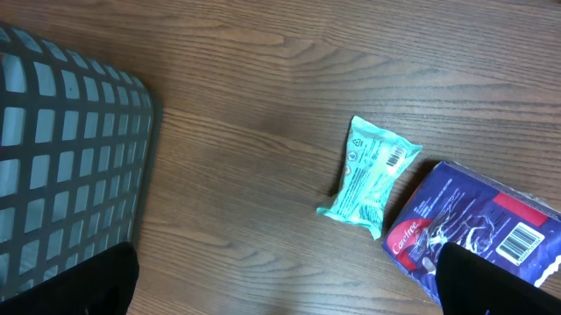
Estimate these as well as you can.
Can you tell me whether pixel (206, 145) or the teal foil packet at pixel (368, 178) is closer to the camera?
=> It looks like the teal foil packet at pixel (368, 178) is nearer.
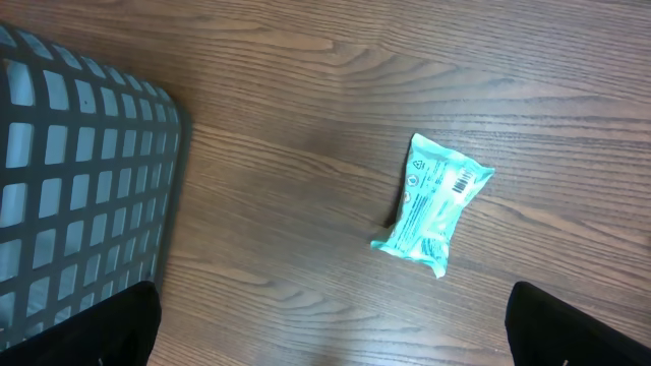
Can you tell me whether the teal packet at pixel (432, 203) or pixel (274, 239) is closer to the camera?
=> It looks like the teal packet at pixel (432, 203) is nearer.
